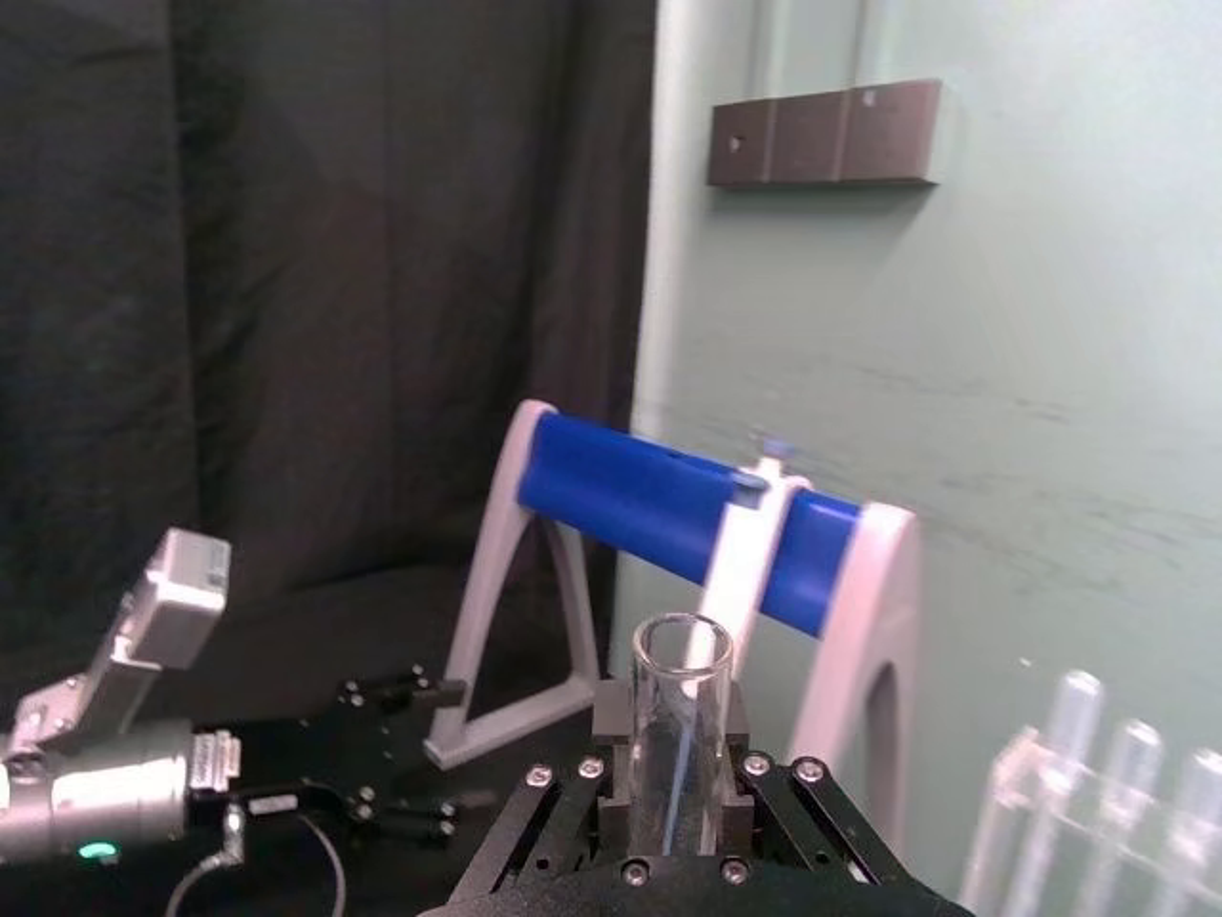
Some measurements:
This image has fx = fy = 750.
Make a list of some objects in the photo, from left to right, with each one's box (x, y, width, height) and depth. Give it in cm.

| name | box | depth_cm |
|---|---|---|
| black curtain | [0, 0, 655, 718] | 72.9 |
| dark metal block | [706, 99, 69, 88] | 82.4 |
| dark metal block | [769, 92, 81, 91] | 76.3 |
| dark metal block | [840, 80, 103, 103] | 70.3 |

